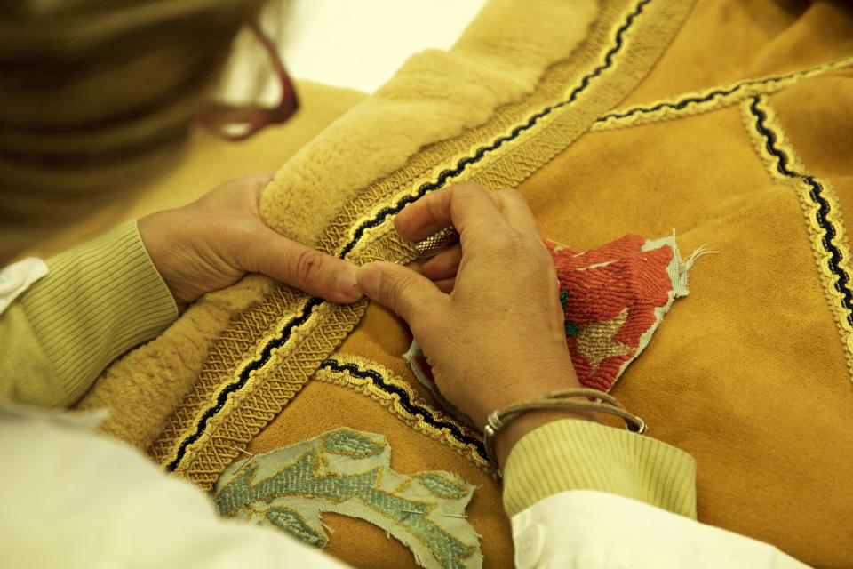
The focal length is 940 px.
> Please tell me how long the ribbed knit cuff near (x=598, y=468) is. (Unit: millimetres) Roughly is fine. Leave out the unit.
81
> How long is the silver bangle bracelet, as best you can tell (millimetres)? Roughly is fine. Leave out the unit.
69
